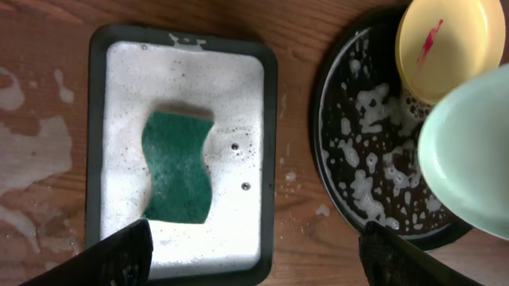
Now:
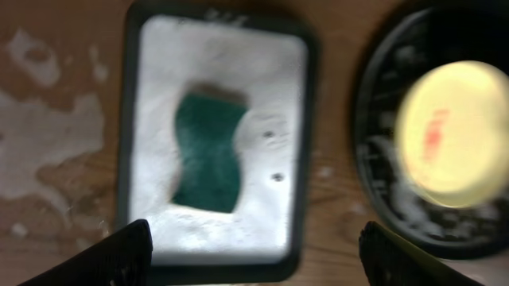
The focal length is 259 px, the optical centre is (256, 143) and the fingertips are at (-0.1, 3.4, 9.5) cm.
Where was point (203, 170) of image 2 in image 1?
[172, 184]
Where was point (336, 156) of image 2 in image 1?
[301, 162]
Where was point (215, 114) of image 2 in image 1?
[182, 130]
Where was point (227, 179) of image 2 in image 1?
[196, 191]
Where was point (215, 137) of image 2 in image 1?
[183, 152]
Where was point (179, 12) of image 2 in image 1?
[141, 38]
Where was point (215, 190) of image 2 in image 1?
[185, 202]
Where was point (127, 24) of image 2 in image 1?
[91, 49]
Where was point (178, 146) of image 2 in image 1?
[147, 162]
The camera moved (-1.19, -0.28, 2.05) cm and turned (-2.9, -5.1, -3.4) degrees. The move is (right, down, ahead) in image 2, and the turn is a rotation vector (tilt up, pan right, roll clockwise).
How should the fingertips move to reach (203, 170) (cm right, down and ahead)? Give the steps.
In image 1: (172, 184)
Lens distortion: small
With the camera's turn undone = (172, 184) rotated by (2.9, 5.1, 3.4) degrees = (195, 166)
Shift in x = 195 - 203 = -8 px, too small to triangulate
Estimated depth ~ 25.8 cm
Right of the camera = (x - centre x) * depth / focal length = (203 - 256) * 25.8 / 259 = -5.3 cm
Down from the camera = (y - centre y) * depth / focal length = (170 - 143) * 25.8 / 259 = 2.7 cm
From the fingertips = (right, down, depth) - fingertips = (-5.3, 2.7, 25.8) - (-0.1, 3.4, 9.5) = (-5.2, -0.7, 16.3) cm
Is that point where the fingertips would close? no
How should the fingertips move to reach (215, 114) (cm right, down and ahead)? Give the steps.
In image 1: (182, 130)
Lens distortion: small
With the camera's turn undone = (182, 130) rotated by (2.9, 5.1, 3.4) degrees = (207, 114)
Shift in x = 207 - 215 = -8 px, too small to triangulate
Estimated depth ~ 25.9 cm
Right of the camera = (x - centre x) * depth / focal length = (215 - 256) * 25.9 / 259 = -4.1 cm
Down from the camera = (y - centre y) * depth / focal length = (114 - 143) * 25.9 / 259 = -2.9 cm
From the fingertips = (right, down, depth) - fingertips = (-4.1, -2.9, 25.9) - (-0.1, 3.4, 9.5) = (-4.0, -6.3, 16.4) cm
Is that point where the fingertips would close? no
